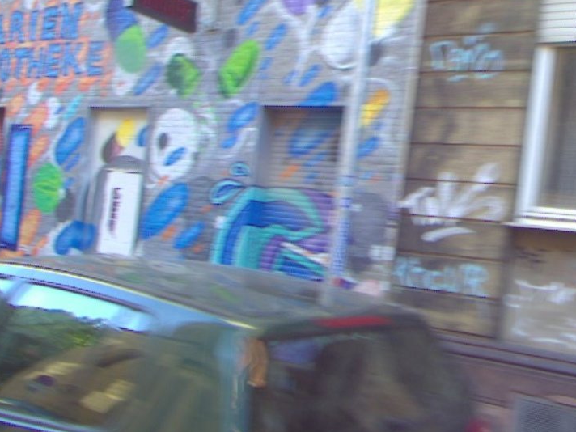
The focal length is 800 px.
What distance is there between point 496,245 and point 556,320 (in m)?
0.68

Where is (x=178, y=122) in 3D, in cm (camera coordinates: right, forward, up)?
(-102, 842, 87)

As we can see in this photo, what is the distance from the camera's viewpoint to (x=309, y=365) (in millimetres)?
3030

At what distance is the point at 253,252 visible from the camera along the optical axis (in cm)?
764

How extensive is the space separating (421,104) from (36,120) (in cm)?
547

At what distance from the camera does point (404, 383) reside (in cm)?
304

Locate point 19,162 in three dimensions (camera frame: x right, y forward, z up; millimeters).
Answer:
(-2986, 10236, 555)

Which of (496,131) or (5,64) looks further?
(5,64)

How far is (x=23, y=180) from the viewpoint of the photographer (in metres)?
10.2

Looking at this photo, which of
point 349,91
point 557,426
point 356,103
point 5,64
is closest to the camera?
point 557,426

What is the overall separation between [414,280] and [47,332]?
3467mm

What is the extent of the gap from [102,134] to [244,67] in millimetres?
2283

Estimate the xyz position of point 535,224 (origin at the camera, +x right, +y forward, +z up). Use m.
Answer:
(1.78, 5.62, -0.05)

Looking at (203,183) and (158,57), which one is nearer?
(203,183)

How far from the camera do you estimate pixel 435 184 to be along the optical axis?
6.03 metres

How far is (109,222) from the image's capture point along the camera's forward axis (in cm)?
923

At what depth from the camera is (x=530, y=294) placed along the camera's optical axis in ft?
18.0

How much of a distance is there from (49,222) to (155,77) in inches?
85.0

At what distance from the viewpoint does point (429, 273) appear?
5.95m

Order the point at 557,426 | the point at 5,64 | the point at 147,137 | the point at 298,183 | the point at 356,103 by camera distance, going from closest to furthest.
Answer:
the point at 557,426, the point at 356,103, the point at 298,183, the point at 147,137, the point at 5,64

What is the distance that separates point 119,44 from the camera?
9216 mm

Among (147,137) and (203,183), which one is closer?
(203,183)

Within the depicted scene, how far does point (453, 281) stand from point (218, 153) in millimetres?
2985
